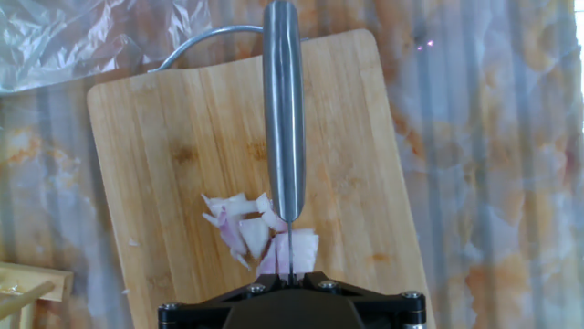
point x=495, y=106 depth (from camera):
346 millimetres
camera range to point x=233, y=46:
346 millimetres
point x=170, y=36 range from camera:
343 millimetres
estimated depth of point x=354, y=155:
330 millimetres
